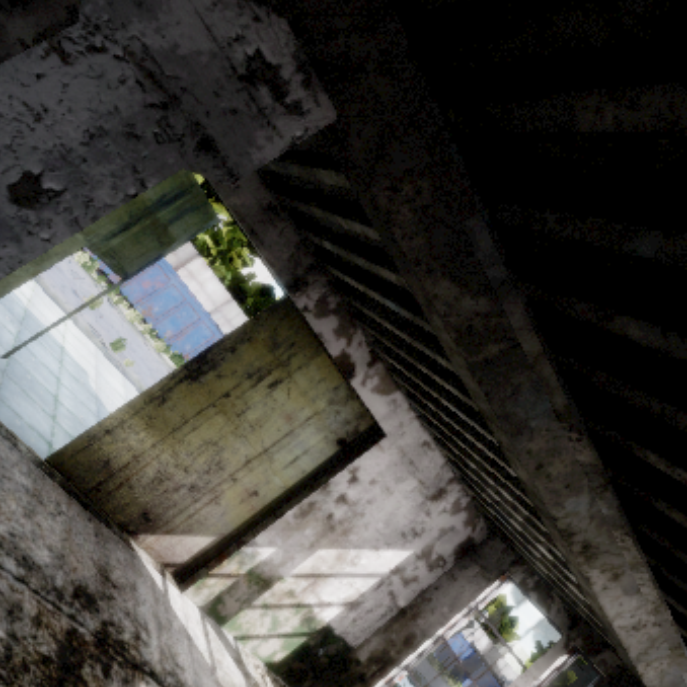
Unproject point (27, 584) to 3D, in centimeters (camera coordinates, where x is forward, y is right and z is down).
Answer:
(683, -299, 237)

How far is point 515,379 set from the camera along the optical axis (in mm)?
3524

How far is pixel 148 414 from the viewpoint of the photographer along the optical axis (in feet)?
31.6

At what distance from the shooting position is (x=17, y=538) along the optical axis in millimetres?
7332

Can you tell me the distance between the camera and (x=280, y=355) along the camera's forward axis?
9994 mm

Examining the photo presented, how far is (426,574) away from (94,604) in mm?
6030

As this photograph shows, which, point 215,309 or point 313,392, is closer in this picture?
point 313,392

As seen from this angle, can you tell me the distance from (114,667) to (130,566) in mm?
2354

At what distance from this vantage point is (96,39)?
248cm

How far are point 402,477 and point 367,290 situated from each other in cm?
439

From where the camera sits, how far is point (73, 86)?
2.50 metres

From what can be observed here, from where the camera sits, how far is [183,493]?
398 inches

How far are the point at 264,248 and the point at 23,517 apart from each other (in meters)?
4.27

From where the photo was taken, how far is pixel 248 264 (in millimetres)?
44273

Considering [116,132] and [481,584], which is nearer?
[116,132]

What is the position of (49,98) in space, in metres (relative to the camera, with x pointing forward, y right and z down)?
(2.49, -0.97, -0.83)

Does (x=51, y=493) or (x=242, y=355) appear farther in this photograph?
(x=242, y=355)

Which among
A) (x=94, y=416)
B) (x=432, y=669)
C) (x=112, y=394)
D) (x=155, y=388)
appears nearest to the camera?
(x=155, y=388)

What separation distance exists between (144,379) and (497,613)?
4468 centimetres

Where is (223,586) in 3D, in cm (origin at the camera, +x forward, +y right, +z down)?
(1043, -179, 383)

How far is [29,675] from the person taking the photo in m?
5.82

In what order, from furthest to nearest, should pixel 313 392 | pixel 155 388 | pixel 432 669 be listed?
pixel 432 669 > pixel 313 392 > pixel 155 388

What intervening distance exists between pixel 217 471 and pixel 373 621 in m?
4.18
